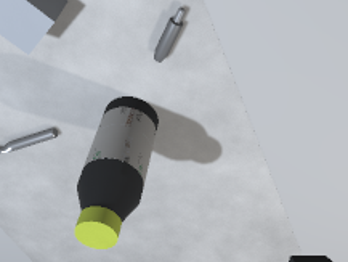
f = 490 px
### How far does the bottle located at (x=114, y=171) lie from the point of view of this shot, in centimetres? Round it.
34 cm.

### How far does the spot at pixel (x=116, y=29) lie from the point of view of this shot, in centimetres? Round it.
37 cm.

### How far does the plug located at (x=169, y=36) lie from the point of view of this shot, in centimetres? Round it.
36 cm.

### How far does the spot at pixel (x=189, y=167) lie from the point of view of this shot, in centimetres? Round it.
46 cm.

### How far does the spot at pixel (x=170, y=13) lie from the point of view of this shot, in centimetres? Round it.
36 cm.

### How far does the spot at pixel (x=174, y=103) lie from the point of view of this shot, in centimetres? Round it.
41 cm.

